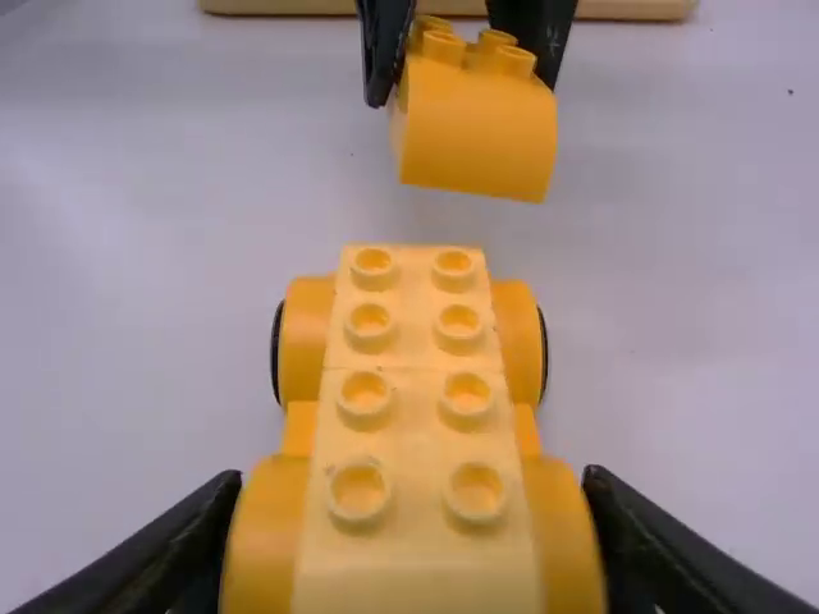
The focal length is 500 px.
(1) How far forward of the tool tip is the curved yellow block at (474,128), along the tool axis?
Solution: About 0.040 meters, forward only.
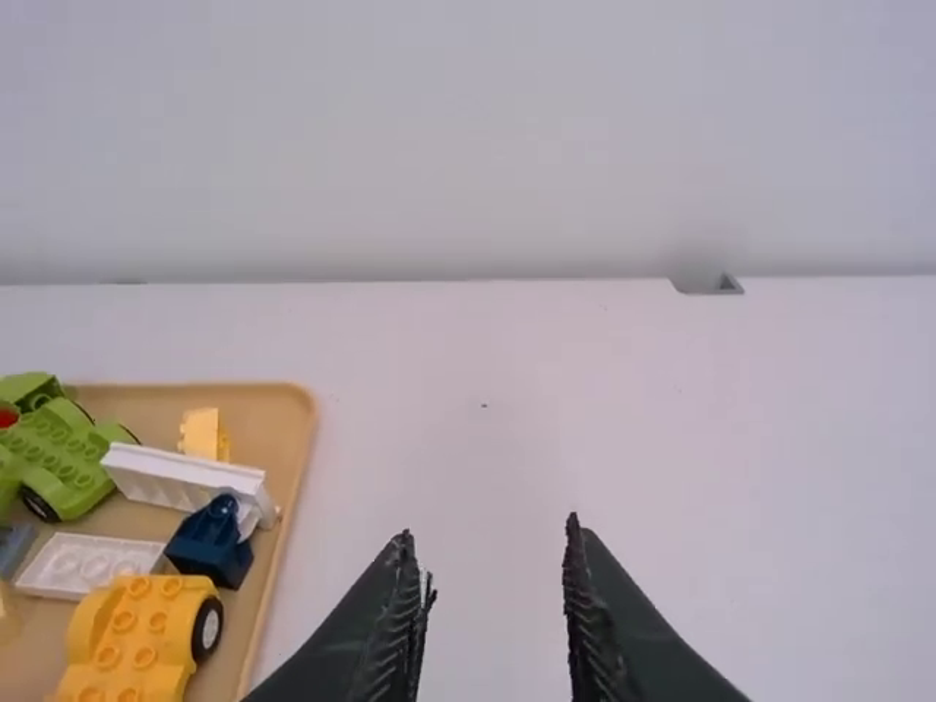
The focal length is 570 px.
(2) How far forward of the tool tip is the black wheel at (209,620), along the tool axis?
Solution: About 0.117 meters, forward only.
